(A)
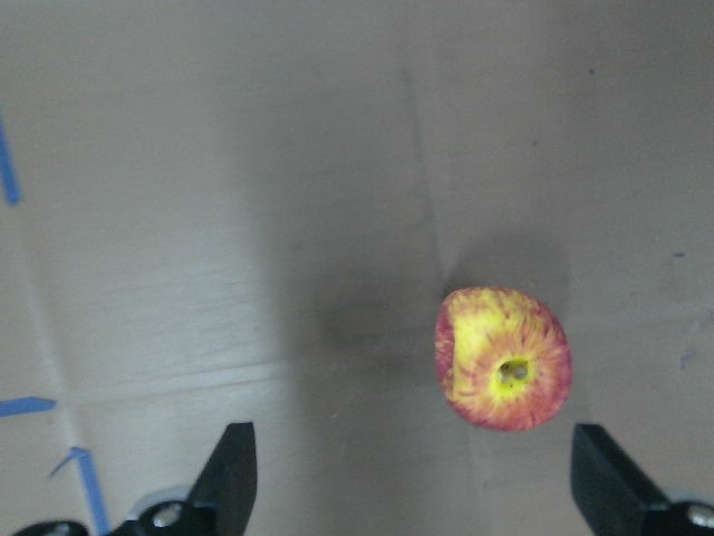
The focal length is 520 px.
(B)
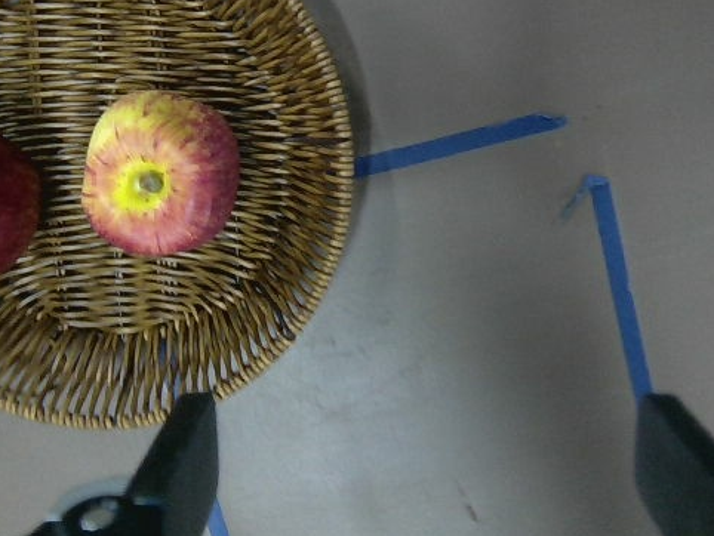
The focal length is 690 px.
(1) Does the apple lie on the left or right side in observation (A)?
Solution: Right.
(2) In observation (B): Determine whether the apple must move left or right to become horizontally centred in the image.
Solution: Right.
